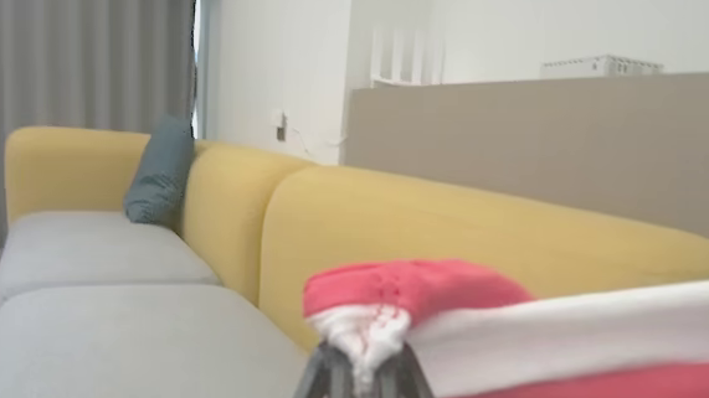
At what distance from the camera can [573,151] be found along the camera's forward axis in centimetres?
109.0

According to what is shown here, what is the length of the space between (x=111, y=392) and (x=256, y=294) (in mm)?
800

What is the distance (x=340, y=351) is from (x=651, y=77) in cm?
100.5

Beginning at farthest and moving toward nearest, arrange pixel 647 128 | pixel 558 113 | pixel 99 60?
1. pixel 99 60
2. pixel 558 113
3. pixel 647 128

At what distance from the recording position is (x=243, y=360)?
1021mm

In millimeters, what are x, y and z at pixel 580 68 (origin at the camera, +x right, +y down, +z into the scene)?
(409, -233, 1147)

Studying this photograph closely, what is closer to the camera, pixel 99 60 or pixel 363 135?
pixel 363 135

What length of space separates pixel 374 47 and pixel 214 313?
0.960 m

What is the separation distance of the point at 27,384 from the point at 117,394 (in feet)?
0.514

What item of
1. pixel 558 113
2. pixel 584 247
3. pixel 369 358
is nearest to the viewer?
pixel 369 358

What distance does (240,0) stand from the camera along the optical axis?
291.1 centimetres

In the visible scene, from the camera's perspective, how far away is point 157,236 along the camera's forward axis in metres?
2.107

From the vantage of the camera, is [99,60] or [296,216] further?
[99,60]

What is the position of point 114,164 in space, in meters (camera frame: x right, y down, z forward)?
(-0.998, -0.140, 2.591)

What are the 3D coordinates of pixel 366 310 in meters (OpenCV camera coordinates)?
(0.002, 0.018, 0.095)

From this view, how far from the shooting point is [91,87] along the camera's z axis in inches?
135.13

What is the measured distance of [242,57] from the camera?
2.826m

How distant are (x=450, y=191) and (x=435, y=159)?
0.439m

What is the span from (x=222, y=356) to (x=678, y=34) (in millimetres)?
1055

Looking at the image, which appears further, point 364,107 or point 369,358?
point 364,107

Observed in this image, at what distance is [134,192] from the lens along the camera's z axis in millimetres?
2355

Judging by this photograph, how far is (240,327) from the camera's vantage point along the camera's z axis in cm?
120.6

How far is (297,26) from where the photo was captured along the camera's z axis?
2256 mm
